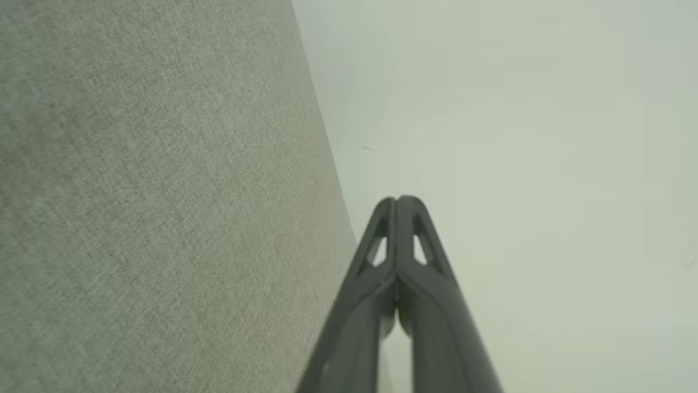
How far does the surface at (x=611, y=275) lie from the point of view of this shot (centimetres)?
63.7
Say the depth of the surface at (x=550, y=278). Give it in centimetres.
65.9
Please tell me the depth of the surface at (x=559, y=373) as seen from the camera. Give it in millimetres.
742
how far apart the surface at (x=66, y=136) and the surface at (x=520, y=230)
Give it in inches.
23.6
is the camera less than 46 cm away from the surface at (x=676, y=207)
no
